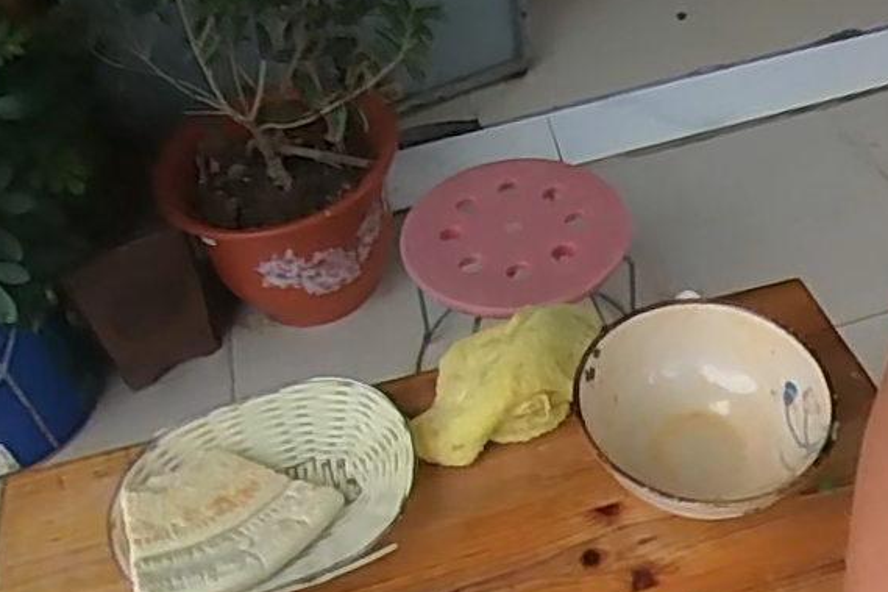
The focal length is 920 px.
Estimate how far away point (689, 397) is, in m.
0.604
